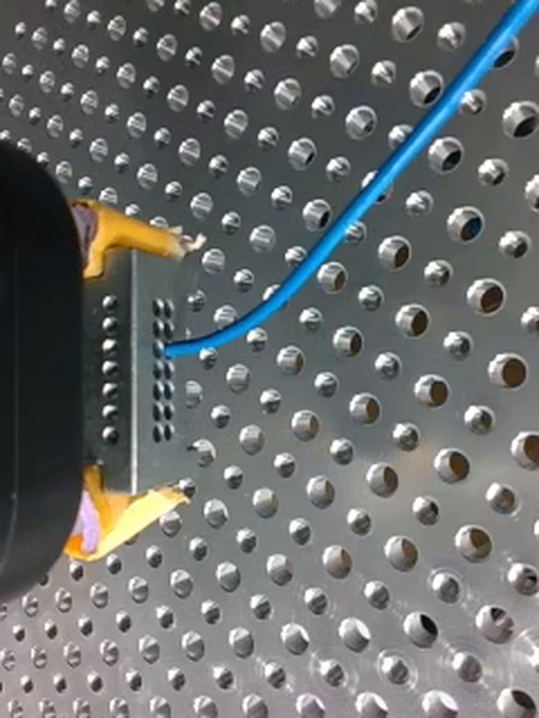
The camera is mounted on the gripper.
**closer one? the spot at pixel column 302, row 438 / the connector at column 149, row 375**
Looking at the spot at pixel column 302, row 438 and the connector at column 149, row 375, the camera sits closer to the connector at column 149, row 375.

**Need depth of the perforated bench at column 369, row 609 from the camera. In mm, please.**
Measured from the camera, the perforated bench at column 369, row 609 is 191 millimetres away.

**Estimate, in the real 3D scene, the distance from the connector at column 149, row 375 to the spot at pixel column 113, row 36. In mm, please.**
The direct distance between the connector at column 149, row 375 and the spot at pixel column 113, row 36 works out to 189 millimetres.

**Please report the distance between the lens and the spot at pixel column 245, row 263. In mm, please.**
In camera coordinates, the spot at pixel column 245, row 263 has a depth of 217 millimetres.

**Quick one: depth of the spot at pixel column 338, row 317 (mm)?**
The distance from the camera to the spot at pixel column 338, row 317 is 198 millimetres.

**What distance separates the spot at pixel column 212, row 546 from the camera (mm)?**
The depth of the spot at pixel column 212, row 546 is 221 millimetres.

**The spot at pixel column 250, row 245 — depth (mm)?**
The spot at pixel column 250, row 245 appears at a camera distance of 216 millimetres.

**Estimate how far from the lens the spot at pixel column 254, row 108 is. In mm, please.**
The spot at pixel column 254, row 108 lies at roughly 217 millimetres from the camera.

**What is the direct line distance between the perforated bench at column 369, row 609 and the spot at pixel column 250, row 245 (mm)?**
The vector from the perforated bench at column 369, row 609 to the spot at pixel column 250, row 245 has a length of 115 millimetres.

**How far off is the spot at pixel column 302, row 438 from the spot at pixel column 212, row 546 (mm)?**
A string stretched from the spot at pixel column 212, row 546 to the spot at pixel column 302, row 438 would measure 49 millimetres.

